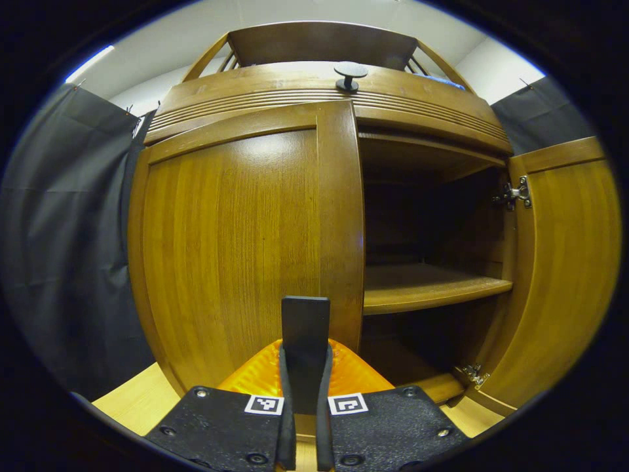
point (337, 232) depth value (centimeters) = 15
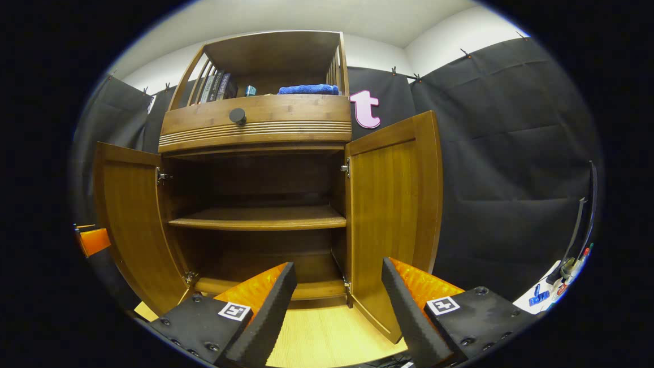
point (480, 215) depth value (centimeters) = 67
